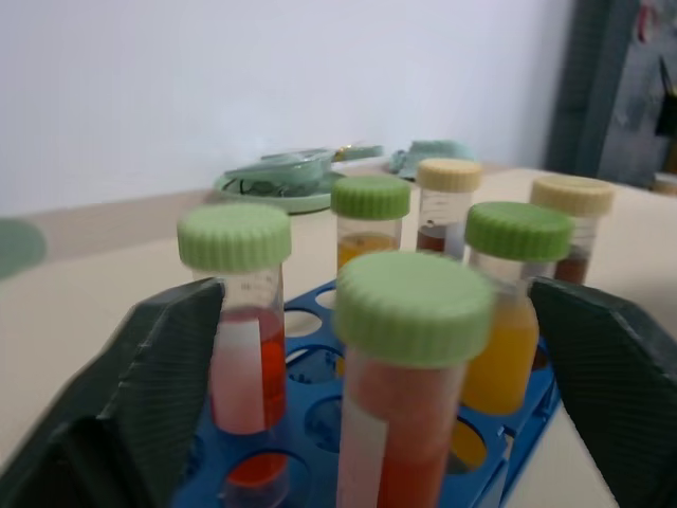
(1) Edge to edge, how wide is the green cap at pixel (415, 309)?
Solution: 32 mm
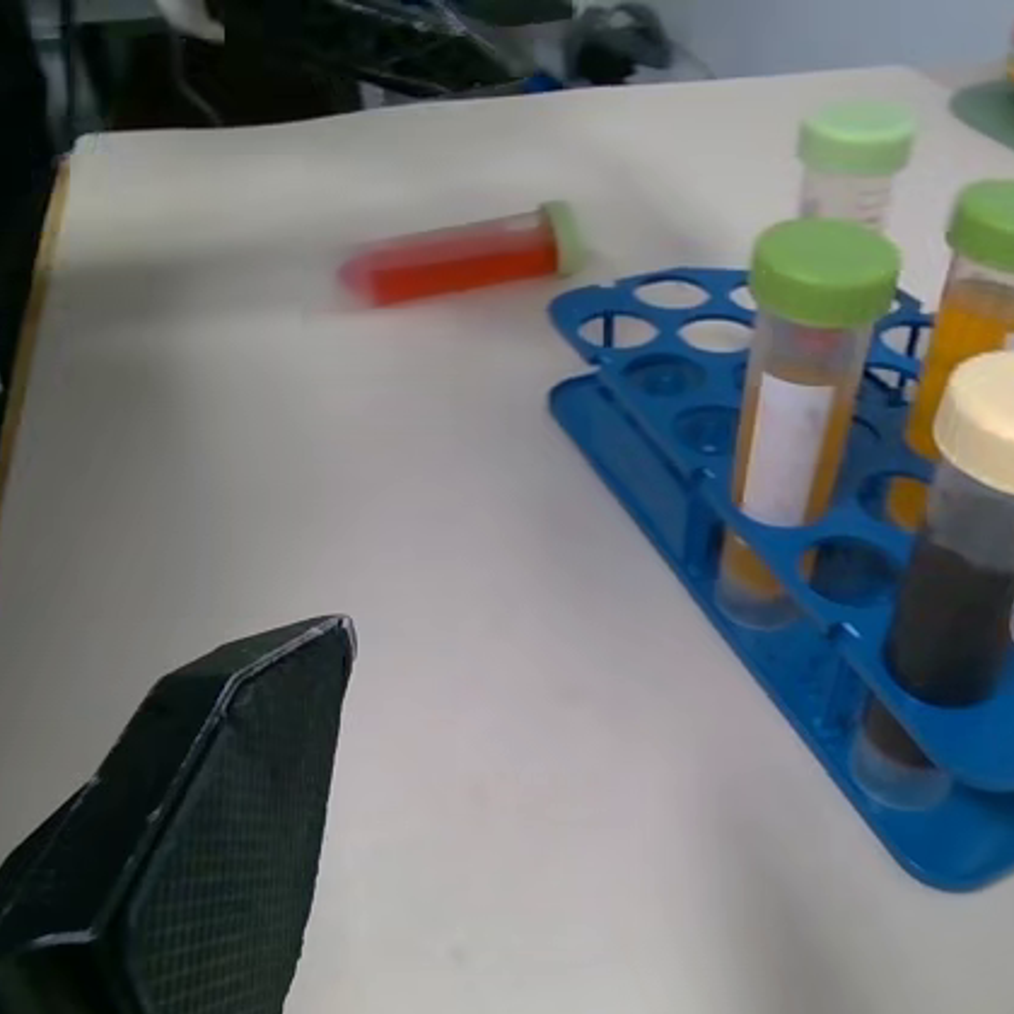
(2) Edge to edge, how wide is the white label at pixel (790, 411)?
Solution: 17 mm
